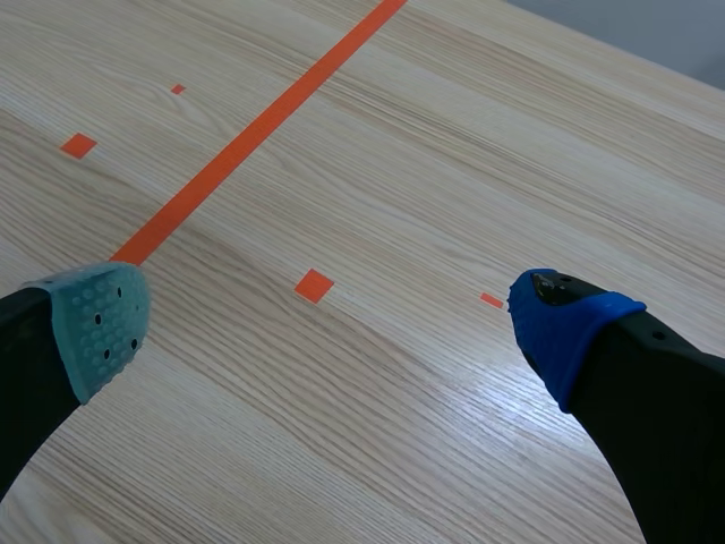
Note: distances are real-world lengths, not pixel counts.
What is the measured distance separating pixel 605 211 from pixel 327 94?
9.79 inches

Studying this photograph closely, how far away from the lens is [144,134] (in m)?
0.344

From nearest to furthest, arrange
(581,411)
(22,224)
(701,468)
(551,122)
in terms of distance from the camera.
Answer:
(701,468) → (581,411) → (22,224) → (551,122)

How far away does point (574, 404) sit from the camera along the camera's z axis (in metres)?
0.093

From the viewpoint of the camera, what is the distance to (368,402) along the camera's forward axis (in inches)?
10.48

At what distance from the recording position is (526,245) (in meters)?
0.328

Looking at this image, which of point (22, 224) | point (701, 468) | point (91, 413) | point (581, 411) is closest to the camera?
point (701, 468)

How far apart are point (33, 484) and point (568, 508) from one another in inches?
11.50

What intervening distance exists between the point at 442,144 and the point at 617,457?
31.7 centimetres

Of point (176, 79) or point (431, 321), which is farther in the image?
point (176, 79)

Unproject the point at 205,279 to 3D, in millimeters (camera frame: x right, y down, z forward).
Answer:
(-108, 7, 292)

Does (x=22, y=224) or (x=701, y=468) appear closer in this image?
(x=701, y=468)

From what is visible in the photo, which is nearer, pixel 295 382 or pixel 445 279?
pixel 295 382

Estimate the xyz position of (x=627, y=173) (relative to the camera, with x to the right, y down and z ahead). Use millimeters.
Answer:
(217, -81, 370)

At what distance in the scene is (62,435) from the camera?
242 millimetres

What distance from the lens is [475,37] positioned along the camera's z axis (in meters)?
0.434

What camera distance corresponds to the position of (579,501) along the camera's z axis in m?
0.251

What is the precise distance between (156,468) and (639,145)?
0.441m

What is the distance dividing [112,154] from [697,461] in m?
0.379

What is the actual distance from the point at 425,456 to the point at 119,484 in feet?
0.550

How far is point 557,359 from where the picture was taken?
9.4 centimetres

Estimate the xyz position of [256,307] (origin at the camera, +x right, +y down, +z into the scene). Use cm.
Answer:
(-7.3, 2.5, 28.7)

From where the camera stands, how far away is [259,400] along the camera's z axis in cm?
26.0
